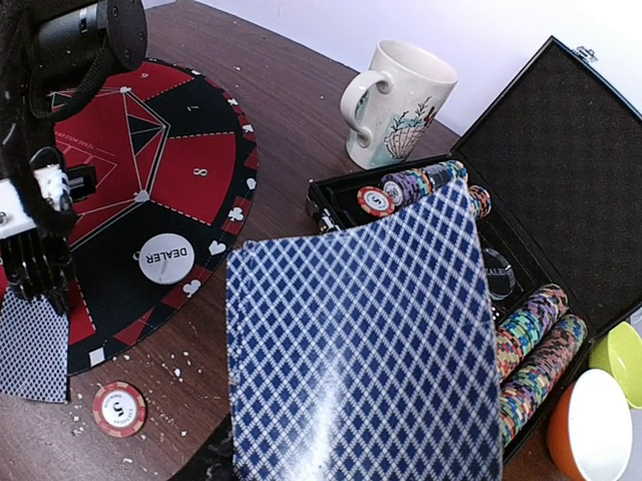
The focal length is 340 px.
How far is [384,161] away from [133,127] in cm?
29.2

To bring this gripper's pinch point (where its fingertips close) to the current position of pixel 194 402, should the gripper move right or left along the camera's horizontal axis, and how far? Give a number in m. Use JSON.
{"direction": "left", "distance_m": 0.093}

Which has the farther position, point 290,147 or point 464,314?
point 290,147

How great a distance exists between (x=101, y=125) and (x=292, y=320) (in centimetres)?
38.3

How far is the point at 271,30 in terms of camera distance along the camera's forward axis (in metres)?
0.599

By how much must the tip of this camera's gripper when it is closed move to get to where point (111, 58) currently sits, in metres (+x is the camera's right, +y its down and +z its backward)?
(-0.111, -0.146, -0.042)

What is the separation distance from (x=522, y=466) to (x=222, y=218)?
36.0 centimetres

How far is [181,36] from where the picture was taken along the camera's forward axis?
0.495 meters

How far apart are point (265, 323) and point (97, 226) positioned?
0.847ft

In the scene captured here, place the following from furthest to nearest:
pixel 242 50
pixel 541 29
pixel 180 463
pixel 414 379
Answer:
pixel 242 50, pixel 541 29, pixel 180 463, pixel 414 379

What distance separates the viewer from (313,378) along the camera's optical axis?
0.232ft

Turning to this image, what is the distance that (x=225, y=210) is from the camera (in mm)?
303

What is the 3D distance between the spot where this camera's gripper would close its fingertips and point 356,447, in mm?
33

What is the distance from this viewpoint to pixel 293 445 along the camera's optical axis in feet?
0.210

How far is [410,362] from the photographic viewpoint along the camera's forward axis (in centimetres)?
6.7

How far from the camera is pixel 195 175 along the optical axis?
318 mm

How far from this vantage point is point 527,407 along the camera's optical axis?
8.48 inches

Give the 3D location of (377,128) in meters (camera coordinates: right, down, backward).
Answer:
(0.054, -0.114, -0.341)

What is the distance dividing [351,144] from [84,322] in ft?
1.074

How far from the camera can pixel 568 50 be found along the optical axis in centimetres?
28.3

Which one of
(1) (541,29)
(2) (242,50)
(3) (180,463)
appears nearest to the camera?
(3) (180,463)

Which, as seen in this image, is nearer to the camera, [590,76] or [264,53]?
[590,76]

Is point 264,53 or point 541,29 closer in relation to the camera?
point 541,29

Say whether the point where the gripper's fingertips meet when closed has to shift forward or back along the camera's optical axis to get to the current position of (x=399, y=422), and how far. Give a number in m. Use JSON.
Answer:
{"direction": "back", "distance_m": 0.031}

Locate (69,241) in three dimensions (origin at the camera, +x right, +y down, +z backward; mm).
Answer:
(-223, 3, -240)

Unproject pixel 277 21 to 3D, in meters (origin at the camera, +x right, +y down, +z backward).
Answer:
(-0.096, -0.429, -0.579)

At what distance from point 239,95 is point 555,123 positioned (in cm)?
39.8
